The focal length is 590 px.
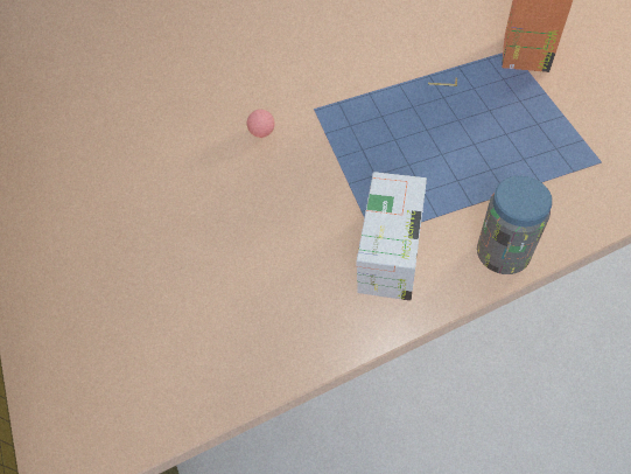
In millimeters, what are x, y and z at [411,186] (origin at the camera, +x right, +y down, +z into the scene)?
(112, -59, 683)

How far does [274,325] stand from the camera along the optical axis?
69.0cm

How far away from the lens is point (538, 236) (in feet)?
2.08

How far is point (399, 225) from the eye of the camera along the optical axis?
0.66m

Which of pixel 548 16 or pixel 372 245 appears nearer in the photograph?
pixel 372 245

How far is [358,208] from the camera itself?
2.523 feet

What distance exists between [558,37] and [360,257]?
0.46 metres

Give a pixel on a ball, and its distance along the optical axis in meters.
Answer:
(260, 123), 0.817 meters

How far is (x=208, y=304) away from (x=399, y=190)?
266 mm

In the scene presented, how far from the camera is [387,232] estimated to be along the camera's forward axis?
0.65 metres

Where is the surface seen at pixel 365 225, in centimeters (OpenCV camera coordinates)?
(5.6, -1.2, 65.9)

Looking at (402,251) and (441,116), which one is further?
(441,116)

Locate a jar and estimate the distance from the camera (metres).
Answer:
(513, 224), 0.614 metres

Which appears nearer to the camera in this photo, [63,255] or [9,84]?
[63,255]

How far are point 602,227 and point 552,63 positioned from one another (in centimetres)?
27.6

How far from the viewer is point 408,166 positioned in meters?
0.80

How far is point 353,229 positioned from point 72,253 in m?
0.37

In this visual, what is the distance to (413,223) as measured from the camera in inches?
25.80

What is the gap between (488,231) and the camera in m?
0.66

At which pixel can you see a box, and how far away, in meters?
(391, 236), 0.649 meters
